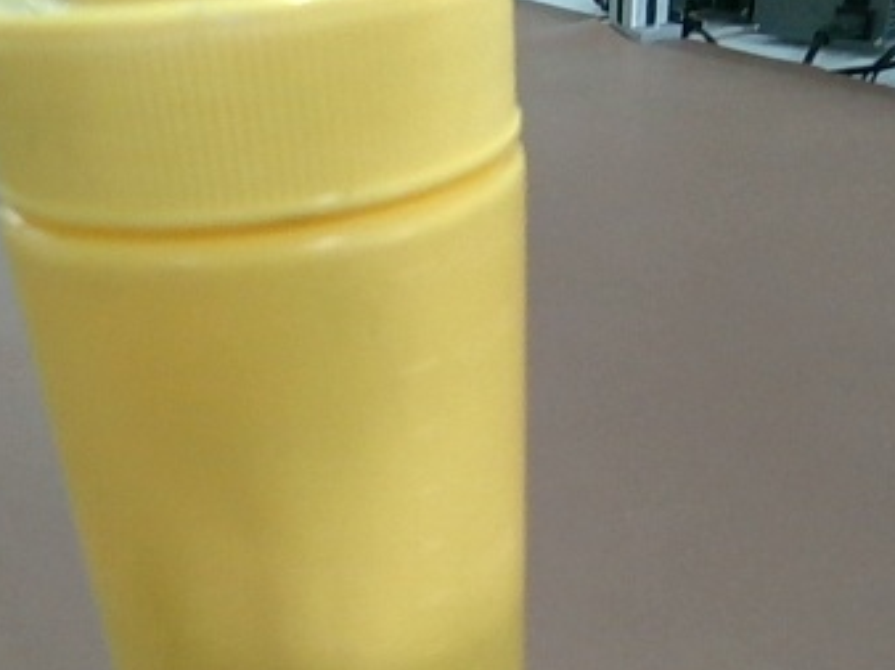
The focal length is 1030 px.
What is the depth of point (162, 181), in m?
0.10
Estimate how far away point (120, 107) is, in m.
0.09
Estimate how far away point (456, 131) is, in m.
0.10
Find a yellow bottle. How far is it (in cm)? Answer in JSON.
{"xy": [250, 120], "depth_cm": 9.2}
